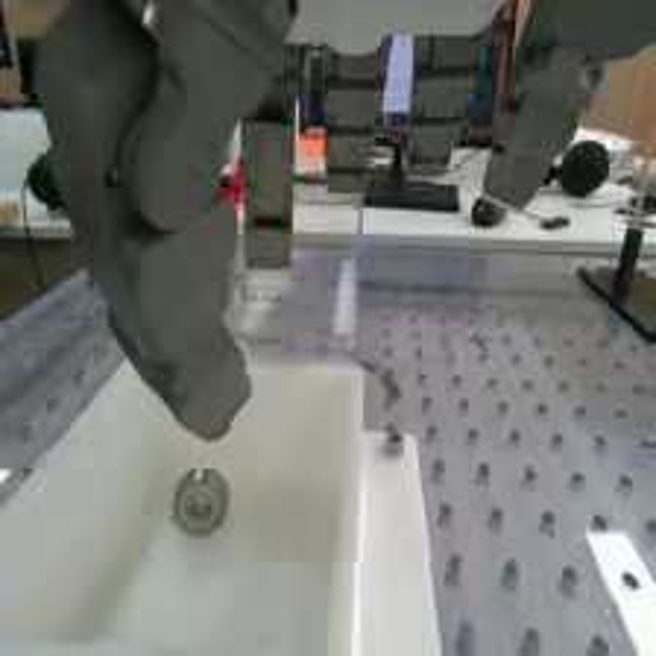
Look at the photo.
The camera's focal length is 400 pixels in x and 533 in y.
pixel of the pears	Not in the image
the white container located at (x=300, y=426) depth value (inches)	6.9
